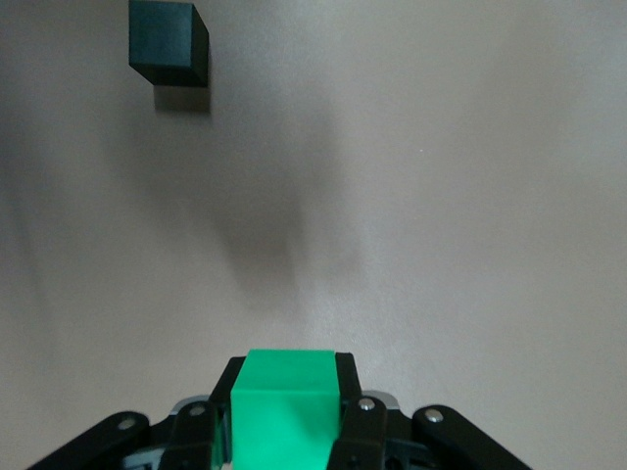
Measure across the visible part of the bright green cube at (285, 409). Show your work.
Actual size ≈ 3.4 cm
Edges: (231, 409), (339, 409)
Size in pixels = 339 − 231 = 108 px
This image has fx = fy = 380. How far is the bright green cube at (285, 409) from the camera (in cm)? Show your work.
Distance = focal length × actual size / size in pixels = 380 × 3.4 / 108 = 12.0 cm
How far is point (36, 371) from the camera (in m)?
0.247
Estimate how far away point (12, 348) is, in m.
0.245
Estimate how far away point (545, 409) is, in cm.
26.1
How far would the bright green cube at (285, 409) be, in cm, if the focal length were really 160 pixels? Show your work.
Distance = focal length × actual size / size in pixels = 160 × 3.4 / 108 = 5.0 cm
